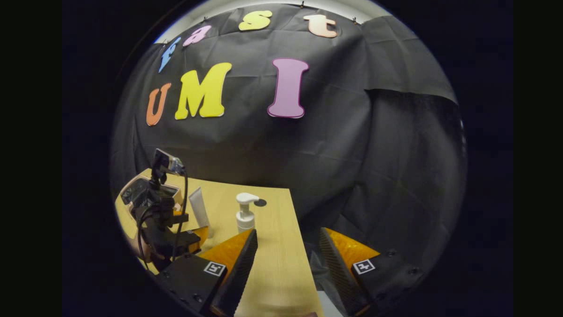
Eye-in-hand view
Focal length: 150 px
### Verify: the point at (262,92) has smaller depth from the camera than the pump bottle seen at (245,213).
no

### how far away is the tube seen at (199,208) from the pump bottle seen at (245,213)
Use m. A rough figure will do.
0.13m

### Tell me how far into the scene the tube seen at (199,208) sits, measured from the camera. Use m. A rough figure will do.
0.32m

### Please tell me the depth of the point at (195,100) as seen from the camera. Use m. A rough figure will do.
0.60m

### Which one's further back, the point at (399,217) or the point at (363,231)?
the point at (363,231)

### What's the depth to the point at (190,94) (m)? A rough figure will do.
0.59m

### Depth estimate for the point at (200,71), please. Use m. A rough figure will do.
0.56m

